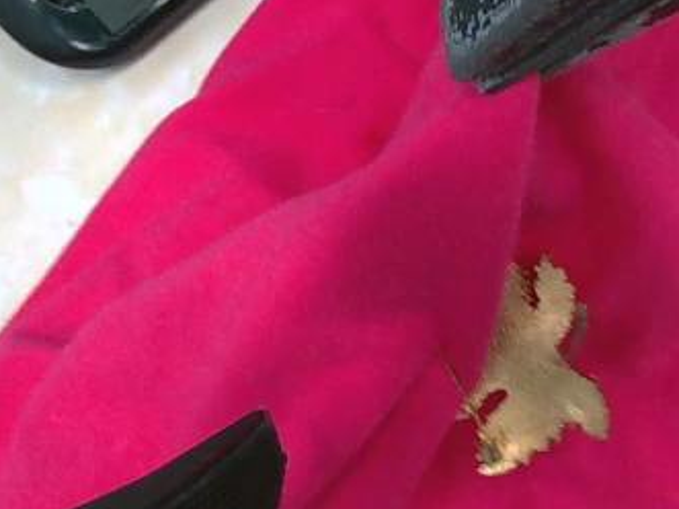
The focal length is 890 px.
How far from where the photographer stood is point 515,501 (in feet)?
0.721

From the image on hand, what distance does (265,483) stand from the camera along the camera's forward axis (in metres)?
0.141

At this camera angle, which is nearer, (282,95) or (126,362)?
(126,362)

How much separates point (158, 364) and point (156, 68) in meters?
0.153

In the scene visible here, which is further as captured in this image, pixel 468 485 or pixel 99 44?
pixel 99 44

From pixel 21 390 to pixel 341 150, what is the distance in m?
0.111

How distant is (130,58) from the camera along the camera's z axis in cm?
33.0

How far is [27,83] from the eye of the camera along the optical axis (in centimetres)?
34.3

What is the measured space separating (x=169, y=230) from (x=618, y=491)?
0.144 m

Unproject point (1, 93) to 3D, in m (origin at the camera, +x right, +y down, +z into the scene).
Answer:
(-0.116, -0.056, 0.346)

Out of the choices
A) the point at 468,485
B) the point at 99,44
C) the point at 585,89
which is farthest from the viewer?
the point at 99,44

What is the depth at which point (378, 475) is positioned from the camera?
20.5 cm

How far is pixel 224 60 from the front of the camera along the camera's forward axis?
11.86 inches

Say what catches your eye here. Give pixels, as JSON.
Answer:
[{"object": "garment", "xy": [314, 292]}, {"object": "brooch", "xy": [536, 370]}]

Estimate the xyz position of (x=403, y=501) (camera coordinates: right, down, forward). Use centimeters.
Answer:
(1.6, 6.0, 21.3)

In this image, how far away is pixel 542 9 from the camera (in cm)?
10.3

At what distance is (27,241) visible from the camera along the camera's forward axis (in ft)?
1.057

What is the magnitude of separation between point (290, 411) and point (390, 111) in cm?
12.1
